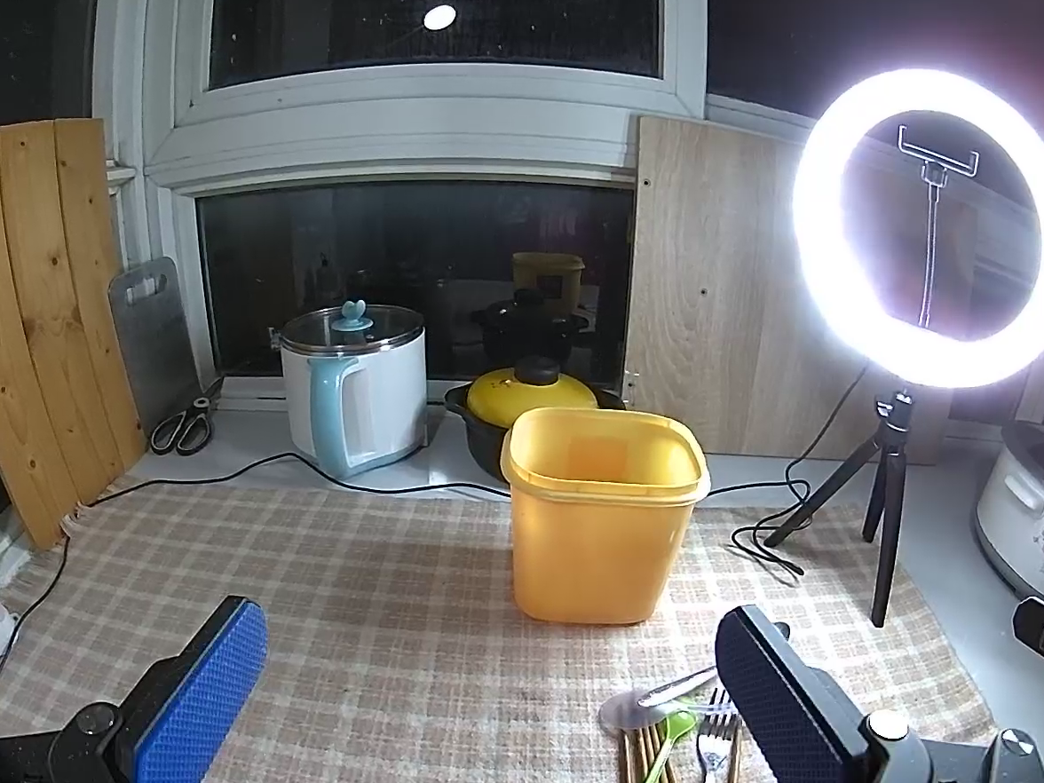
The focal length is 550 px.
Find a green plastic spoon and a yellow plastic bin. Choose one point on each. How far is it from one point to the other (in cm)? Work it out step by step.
Green plastic spoon: at (677, 725), depth ≈ 32.6 cm
Yellow plastic bin: at (608, 488), depth ≈ 33.8 cm
Offset across the image ≈ 17.3 cm
Depth offset = 33.8 - 32.6 = 1.2 cm
Straight-line distance = √(offset across the image² + depth offset²) = √(17.3² + 1.2²) = 17.3 cm
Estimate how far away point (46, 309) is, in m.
0.43
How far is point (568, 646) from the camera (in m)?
0.40
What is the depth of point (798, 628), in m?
0.40
